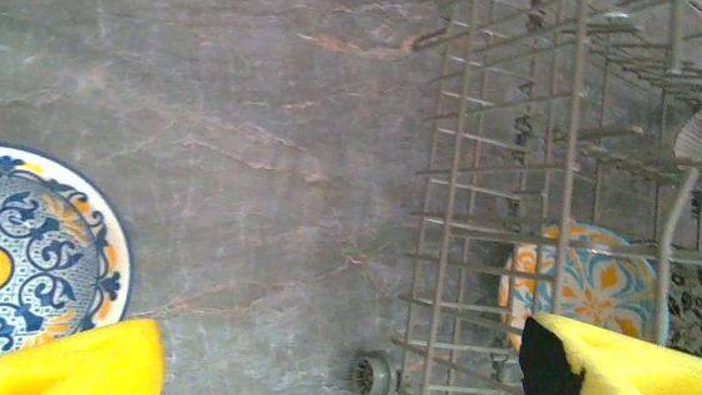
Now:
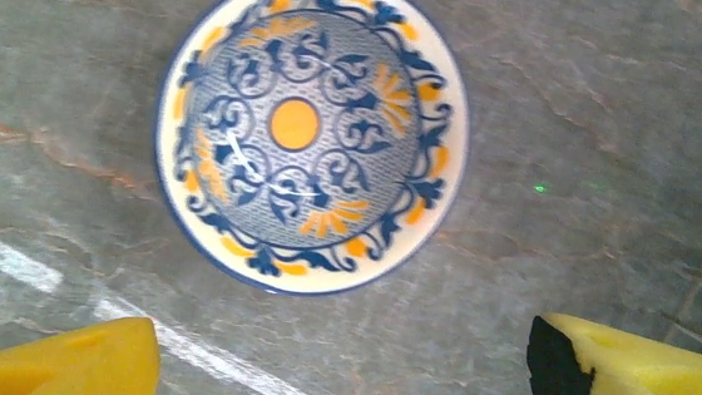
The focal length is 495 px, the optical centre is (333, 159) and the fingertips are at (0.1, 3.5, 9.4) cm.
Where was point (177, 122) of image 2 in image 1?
out of view
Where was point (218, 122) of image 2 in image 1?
out of view
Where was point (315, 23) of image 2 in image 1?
out of view
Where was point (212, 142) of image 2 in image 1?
out of view
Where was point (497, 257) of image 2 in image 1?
[247, 303]
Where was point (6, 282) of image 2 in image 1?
out of view
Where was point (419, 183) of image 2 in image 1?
[104, 281]
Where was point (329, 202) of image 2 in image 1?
[43, 322]
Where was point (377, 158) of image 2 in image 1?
[76, 269]
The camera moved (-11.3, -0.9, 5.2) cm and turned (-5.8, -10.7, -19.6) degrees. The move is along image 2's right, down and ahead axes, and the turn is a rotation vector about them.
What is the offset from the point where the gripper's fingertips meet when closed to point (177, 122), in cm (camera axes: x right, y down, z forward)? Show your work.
Match in image 1: out of view, so can't triangulate
Depth ≈ 17.0 cm
Right of the camera = (x - centre x) × depth / focal length = (177 - 333) × 17.0 / 495 = -5.4 cm
Down from the camera = (y - centre y) × depth / focal length = (122 - 159) × 17.0 / 495 = -1.3 cm
Offset = (right, down, depth) - fingertips = (-5.4, -1.3, 17.0) - (0.1, 3.5, 9.4) = (-5.5, -4.8, 7.6) cm
Between the fingers? no
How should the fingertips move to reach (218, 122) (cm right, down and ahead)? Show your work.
Match in image 1: out of view, so can't triangulate
Depth ≈ 20.6 cm
Right of the camera = (x - centre x) × depth / focal length = (218 - 333) × 20.6 / 495 = -4.8 cm
Down from the camera = (y - centre y) × depth / focal length = (122 - 159) × 20.6 / 495 = -1.5 cm
Offset = (right, down, depth) - fingertips = (-4.8, -1.5, 20.6) - (0.1, 3.5, 9.4) = (-4.9, -5.0, 11.2) cm
Between the fingers? no
